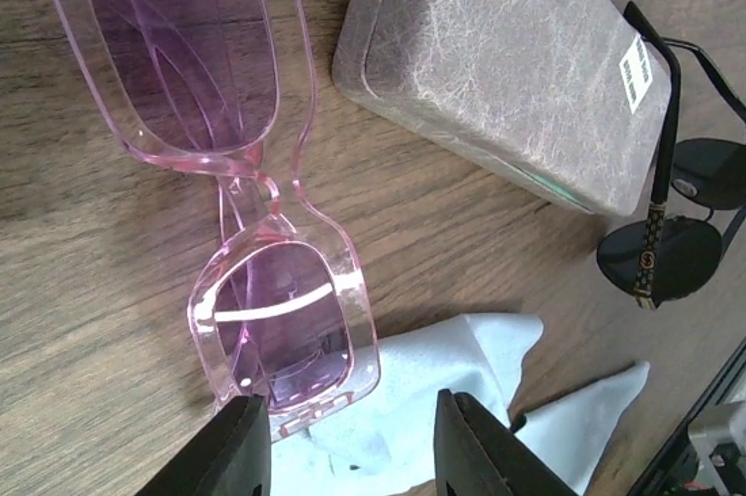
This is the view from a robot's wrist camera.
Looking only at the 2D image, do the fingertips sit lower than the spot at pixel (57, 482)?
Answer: No.
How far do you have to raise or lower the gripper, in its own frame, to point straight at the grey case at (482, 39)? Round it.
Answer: Move 0.06 m up.
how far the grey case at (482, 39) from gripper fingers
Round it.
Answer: About 0.11 m straight-line.
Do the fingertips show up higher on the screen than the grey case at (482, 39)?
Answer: No.
